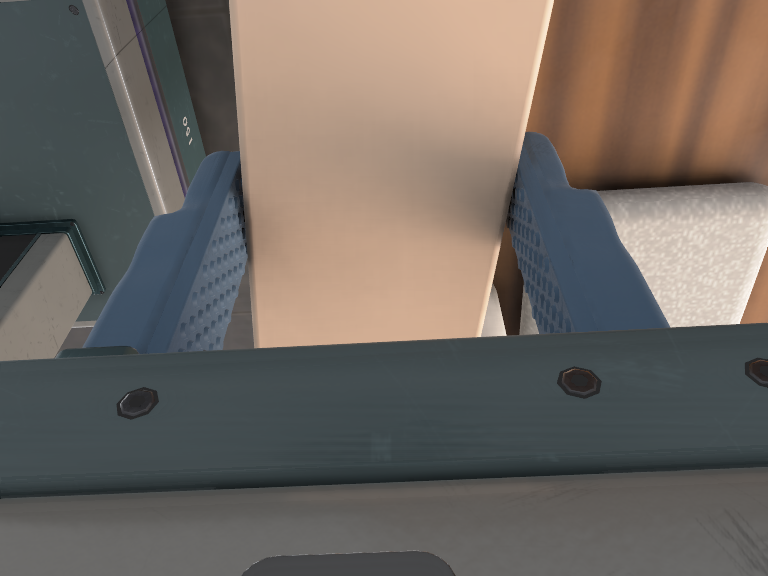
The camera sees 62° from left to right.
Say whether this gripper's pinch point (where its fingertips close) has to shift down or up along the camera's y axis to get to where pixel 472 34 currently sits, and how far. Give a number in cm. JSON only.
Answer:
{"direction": "up", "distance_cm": 2.0}

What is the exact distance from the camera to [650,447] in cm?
6.4

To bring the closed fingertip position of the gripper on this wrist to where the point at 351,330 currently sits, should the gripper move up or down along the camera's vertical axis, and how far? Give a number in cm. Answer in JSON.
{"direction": "down", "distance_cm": 3.9}

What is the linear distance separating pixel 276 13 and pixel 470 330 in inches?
3.48

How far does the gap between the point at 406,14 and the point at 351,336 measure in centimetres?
8.1

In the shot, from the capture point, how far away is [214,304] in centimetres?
12.5

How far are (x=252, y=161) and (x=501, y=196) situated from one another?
5.5 centimetres

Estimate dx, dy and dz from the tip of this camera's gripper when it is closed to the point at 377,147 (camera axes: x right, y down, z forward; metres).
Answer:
(0.000, -0.002, -0.027)

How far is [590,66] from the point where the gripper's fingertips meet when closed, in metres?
0.168

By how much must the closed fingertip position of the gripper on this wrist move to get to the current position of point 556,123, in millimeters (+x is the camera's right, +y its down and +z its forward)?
(82, -49, 137)

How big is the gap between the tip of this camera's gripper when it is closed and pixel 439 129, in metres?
0.033

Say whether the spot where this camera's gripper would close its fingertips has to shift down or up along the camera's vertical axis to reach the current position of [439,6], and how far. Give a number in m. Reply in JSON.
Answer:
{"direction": "up", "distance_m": 0.024}

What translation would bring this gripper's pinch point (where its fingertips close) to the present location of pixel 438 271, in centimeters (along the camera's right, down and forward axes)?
(1.5, 2.4, -0.8)

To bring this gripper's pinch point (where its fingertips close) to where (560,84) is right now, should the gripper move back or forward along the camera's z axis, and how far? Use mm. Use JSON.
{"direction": "forward", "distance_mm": 126}

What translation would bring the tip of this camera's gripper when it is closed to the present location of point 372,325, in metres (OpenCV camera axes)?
(-0.001, 0.037, 0.003)

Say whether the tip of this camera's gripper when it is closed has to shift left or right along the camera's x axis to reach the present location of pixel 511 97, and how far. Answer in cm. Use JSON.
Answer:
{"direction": "right", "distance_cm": 2.7}

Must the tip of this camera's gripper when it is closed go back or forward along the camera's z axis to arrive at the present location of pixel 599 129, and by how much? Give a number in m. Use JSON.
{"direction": "forward", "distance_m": 0.139}

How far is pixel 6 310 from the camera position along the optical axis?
0.764 meters

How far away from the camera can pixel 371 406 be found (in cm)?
7.1

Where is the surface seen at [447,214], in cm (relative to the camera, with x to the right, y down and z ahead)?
(1.4, -1.7, 14.4)
